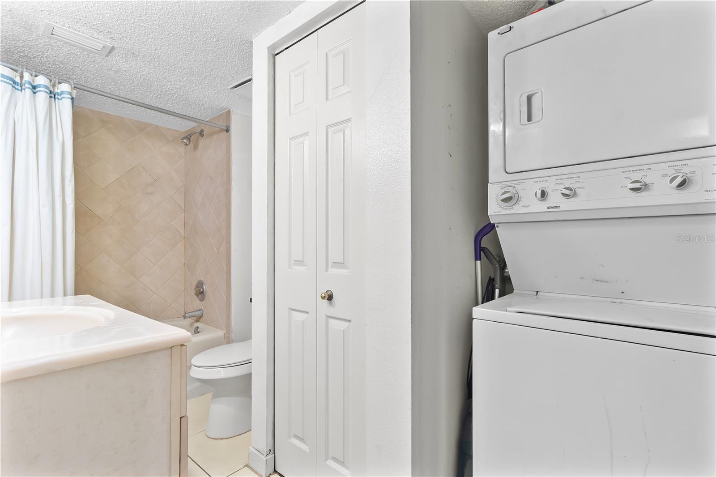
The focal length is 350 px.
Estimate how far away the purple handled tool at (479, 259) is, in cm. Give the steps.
Edge pixels: (489, 222), (476, 305)
Physical size across the line of sight: about 33.1 cm
Size in the image = sqrt((489 - 476)^2 + (305 - 222)^2) = 84 px
Depth = focal length * physical size / size in the image = 350 * 33.1 / 84 = 137.9 cm
